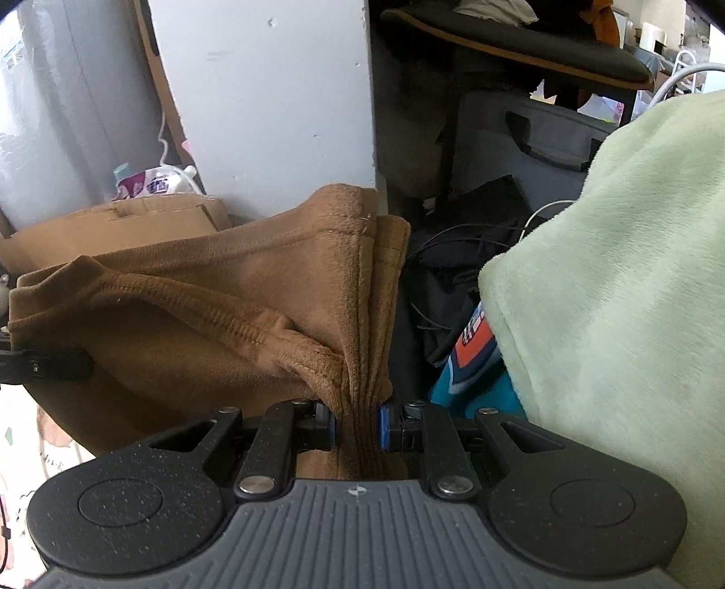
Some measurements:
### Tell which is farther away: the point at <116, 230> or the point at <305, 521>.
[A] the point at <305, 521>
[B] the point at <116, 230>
[B]

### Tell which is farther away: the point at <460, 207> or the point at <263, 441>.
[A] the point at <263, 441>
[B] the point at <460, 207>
[B]

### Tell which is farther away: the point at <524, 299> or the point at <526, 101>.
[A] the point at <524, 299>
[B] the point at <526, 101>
[B]

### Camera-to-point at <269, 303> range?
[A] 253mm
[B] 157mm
[B]

